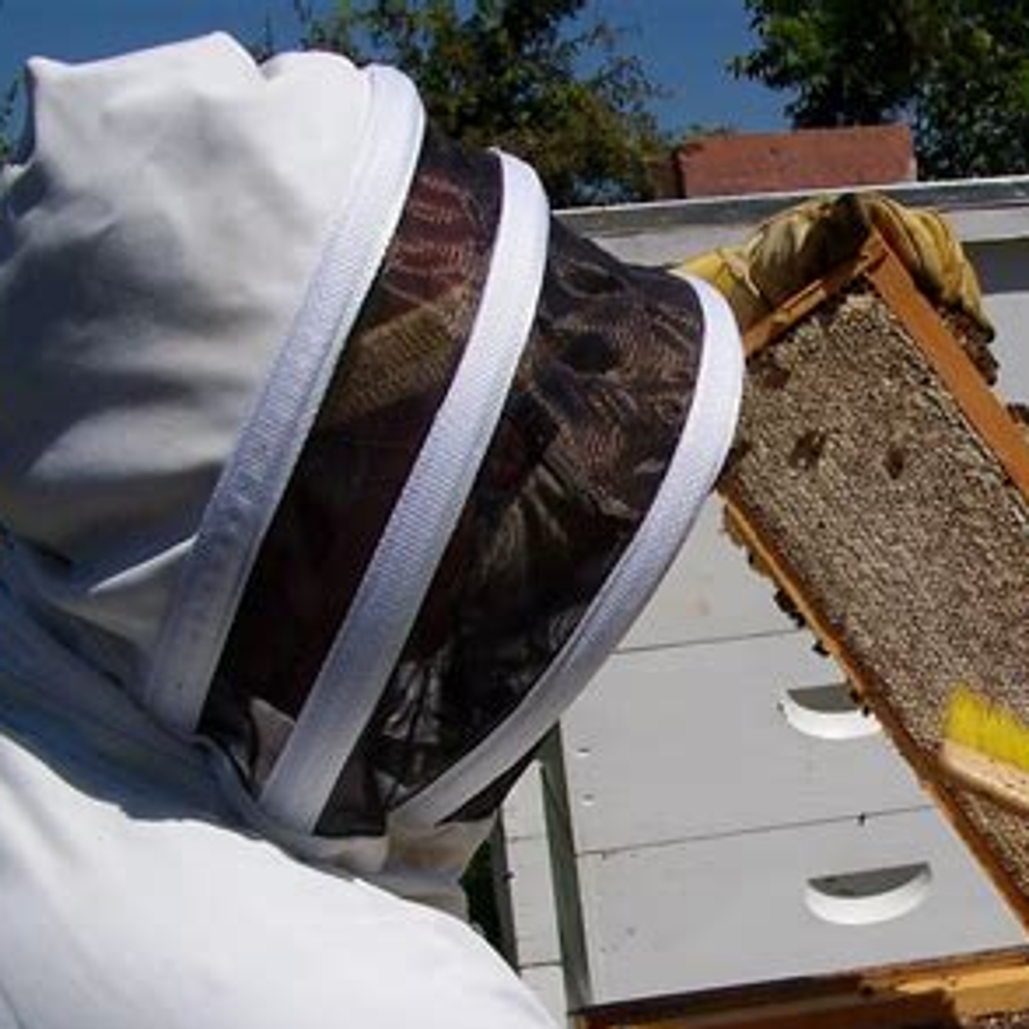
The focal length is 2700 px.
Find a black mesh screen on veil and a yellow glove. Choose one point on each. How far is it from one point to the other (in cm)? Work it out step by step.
Black mesh screen on veil: at (505, 523), depth ≈ 113.5 cm
Yellow glove: at (834, 246), depth ≈ 153.8 cm
Gap across the image ≈ 23.0 cm
Depth gap = 153.8 − 113.5 = 40.3 cm
Distance = √(gap across the image² + depth gap²) = √(23.0² + 40.3²) = 46.4 cm
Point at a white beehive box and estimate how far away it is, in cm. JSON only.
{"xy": [768, 712], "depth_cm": 210.1}
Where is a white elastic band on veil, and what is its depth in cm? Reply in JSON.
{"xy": [421, 512], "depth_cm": 109.4}
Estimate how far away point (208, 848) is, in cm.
109.9
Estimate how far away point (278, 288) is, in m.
1.069
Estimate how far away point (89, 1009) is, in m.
1.061
